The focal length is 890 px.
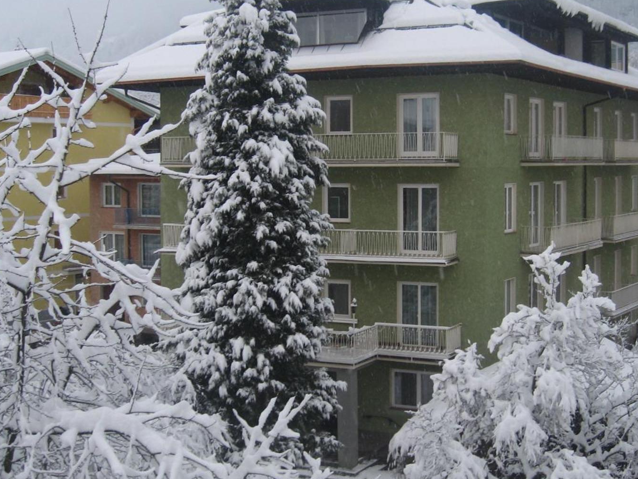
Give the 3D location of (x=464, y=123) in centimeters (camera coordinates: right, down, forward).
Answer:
(396, -314, 2382)

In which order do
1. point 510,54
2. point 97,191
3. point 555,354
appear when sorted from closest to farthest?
point 555,354
point 510,54
point 97,191

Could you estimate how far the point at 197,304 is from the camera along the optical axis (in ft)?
62.1

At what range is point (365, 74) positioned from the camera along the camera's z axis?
81.5 ft

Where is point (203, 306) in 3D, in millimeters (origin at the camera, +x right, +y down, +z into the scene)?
(-2449, 1423, 18946)

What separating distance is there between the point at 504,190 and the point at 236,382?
10.1m

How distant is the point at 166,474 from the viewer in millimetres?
4805

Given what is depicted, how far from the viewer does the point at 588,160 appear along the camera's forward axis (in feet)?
93.4

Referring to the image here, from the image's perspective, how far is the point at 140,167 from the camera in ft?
17.5

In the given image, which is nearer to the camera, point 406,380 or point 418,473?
point 418,473

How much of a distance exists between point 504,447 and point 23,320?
39.5 feet

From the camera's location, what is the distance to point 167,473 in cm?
478

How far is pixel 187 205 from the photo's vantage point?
2679cm

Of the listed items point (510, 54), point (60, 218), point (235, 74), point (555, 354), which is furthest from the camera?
point (510, 54)

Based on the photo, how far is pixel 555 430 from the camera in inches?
604

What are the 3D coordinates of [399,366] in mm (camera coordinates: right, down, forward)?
(2248, 3535, 24717)

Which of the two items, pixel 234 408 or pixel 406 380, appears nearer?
pixel 234 408

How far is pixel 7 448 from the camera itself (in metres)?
4.86

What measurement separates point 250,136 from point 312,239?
2.56 m

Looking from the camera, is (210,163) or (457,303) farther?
(457,303)

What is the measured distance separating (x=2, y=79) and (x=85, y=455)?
108 feet

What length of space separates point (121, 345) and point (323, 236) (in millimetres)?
16564

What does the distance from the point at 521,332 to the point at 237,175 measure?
6.71m
